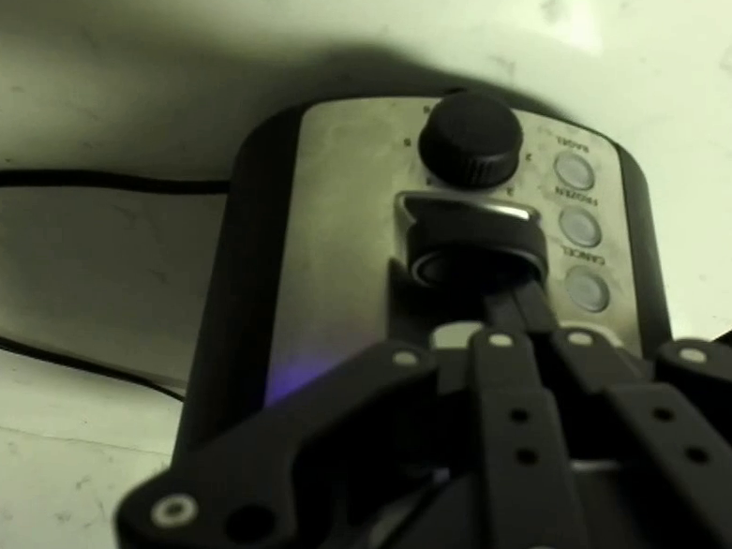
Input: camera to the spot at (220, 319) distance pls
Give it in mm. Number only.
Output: 200
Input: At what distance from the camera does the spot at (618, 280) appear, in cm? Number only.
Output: 19.2
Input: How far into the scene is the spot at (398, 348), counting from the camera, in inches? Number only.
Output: 5.0
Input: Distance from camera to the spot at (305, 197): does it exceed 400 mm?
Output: no
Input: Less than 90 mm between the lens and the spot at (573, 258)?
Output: no
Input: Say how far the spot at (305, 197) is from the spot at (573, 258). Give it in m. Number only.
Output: 0.079
